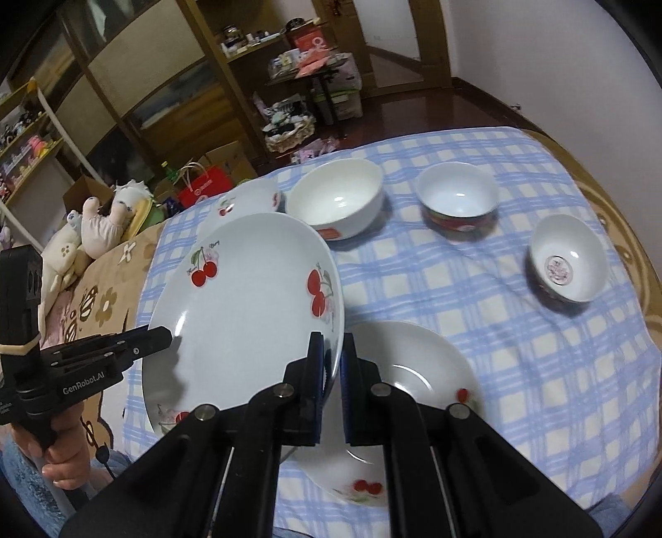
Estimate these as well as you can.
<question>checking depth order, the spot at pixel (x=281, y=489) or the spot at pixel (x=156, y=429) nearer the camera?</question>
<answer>spot at pixel (x=156, y=429)</answer>
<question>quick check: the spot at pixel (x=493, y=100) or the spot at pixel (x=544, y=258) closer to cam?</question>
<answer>spot at pixel (x=544, y=258)</answer>
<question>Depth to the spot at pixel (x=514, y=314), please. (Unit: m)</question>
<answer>0.212</answer>
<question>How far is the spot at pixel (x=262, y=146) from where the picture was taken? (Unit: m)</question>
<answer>1.300</answer>
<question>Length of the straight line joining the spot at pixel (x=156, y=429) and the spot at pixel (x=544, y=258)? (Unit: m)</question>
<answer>0.423</answer>
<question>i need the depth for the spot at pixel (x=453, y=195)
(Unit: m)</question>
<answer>0.315</answer>
